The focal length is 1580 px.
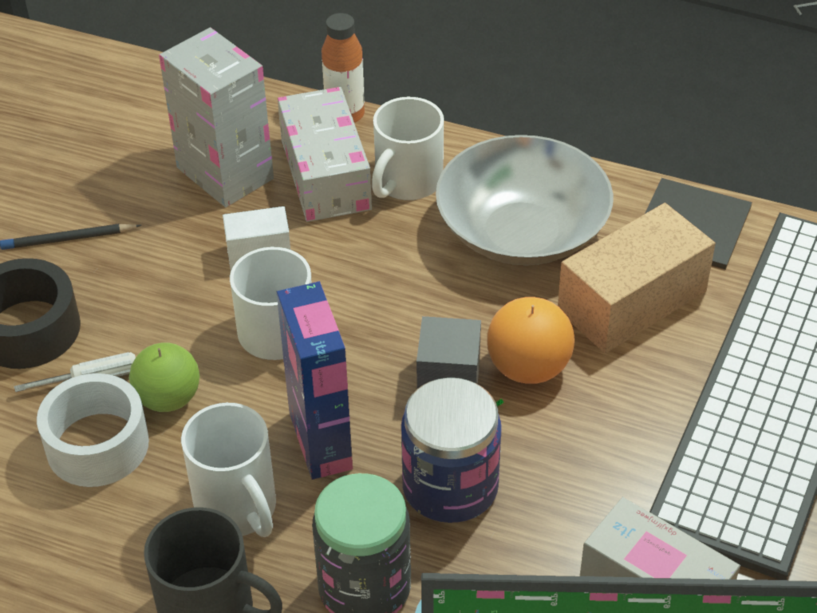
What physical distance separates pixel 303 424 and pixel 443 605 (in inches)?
12.24

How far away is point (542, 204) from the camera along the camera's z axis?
168.1 cm

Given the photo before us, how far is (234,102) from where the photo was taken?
1.606 meters

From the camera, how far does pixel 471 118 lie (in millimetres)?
2715

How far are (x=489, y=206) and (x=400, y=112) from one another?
0.140 m

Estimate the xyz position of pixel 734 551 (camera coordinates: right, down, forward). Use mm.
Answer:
(283, 213, 1371)

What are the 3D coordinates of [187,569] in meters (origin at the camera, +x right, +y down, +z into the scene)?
(-0.192, 0.229, 1.372)

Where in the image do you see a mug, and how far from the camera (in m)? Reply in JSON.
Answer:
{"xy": [408, 160], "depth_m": 1.653}

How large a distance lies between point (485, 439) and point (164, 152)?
1.973 ft

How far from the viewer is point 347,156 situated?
165.3 centimetres

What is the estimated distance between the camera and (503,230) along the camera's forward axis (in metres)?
1.657

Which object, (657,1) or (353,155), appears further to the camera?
(657,1)

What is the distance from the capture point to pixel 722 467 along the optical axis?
143.2 centimetres

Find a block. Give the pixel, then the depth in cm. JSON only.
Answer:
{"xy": [448, 350], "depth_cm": 147.5}

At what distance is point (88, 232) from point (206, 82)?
0.210 m

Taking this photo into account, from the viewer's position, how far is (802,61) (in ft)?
9.220

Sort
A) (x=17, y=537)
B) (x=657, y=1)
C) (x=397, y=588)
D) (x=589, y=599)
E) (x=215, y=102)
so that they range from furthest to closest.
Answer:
1. (x=657, y=1)
2. (x=215, y=102)
3. (x=17, y=537)
4. (x=397, y=588)
5. (x=589, y=599)

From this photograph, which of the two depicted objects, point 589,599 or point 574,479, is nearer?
point 589,599

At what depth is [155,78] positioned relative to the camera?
72.40 inches
